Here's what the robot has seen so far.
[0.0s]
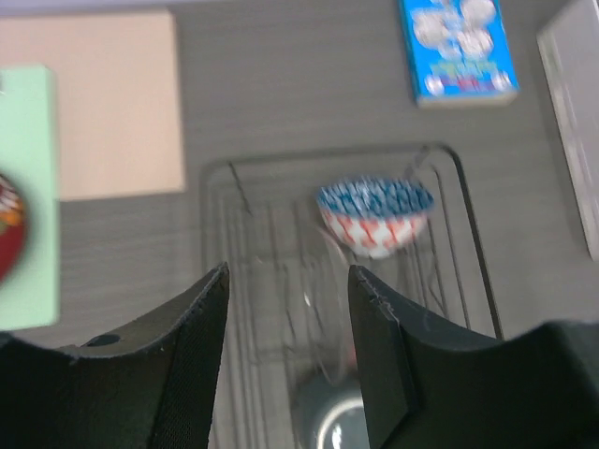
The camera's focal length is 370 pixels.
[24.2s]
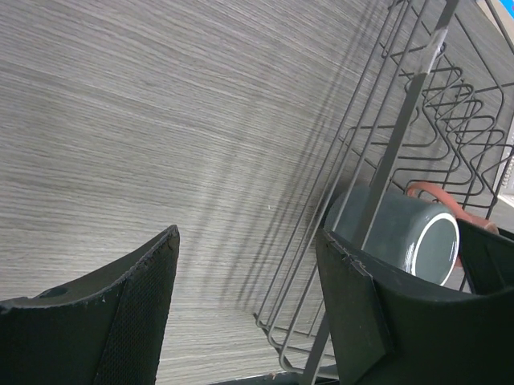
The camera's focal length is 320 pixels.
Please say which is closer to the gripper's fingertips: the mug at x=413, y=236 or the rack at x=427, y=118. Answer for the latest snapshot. mug
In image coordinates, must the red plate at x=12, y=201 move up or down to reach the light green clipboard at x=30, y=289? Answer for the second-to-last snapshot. down
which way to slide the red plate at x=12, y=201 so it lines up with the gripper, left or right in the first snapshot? right
